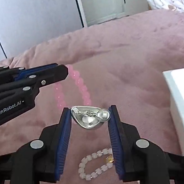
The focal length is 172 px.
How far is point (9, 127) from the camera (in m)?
0.36
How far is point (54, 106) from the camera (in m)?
0.40
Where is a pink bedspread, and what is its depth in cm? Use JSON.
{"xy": [146, 55], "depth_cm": 51.3}
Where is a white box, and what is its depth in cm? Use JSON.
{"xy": [174, 94], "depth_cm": 24.0}
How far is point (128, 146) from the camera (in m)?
0.07
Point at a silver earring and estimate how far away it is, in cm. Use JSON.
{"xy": [87, 119], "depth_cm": 11.5}
